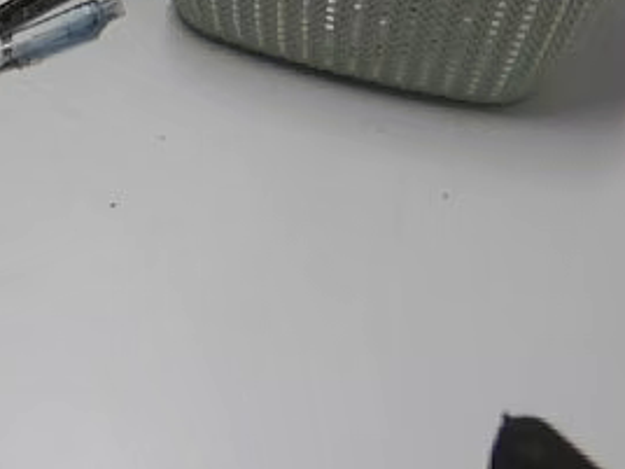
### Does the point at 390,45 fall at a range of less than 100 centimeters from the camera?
Yes.

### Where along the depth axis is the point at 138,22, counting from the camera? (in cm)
Approximately 52 centimeters.

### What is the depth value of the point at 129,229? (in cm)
Roughly 44 centimeters.

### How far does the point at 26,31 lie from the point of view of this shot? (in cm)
About 50 centimeters.

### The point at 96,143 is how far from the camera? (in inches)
Close to 19 inches.

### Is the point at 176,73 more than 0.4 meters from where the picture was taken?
Yes.

